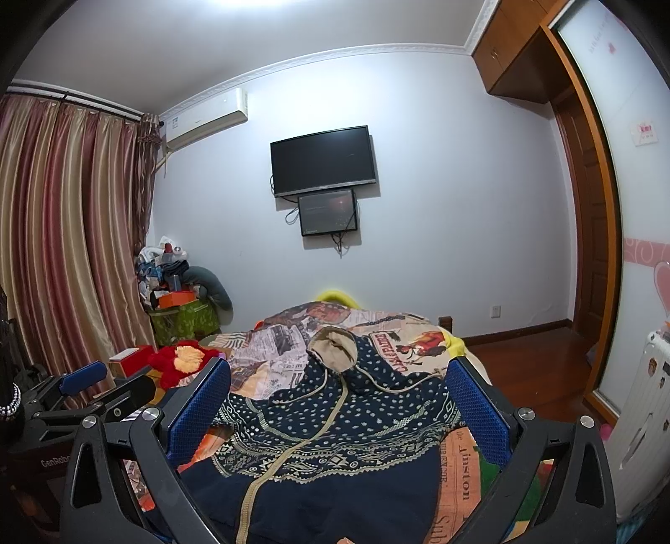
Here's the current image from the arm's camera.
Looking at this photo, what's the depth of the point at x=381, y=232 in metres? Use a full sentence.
The point at x=381, y=232 has a depth from the camera of 1.75 m.
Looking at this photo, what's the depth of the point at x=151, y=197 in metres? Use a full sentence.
The point at x=151, y=197 has a depth from the camera of 1.89 m.
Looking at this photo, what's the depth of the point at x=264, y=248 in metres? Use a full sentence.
The point at x=264, y=248 has a depth from the camera of 1.88 m.
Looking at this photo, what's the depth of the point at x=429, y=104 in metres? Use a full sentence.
The point at x=429, y=104 has a depth from the camera of 1.51 m.
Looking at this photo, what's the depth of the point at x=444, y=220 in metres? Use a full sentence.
The point at x=444, y=220 has a depth from the camera of 1.67 m.
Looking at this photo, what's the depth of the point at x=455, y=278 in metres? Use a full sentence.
The point at x=455, y=278 has a depth from the camera of 1.74 m.
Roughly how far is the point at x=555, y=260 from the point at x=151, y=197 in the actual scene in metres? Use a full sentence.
From the point at x=555, y=260 to the point at x=151, y=197 it is 3.67 m.
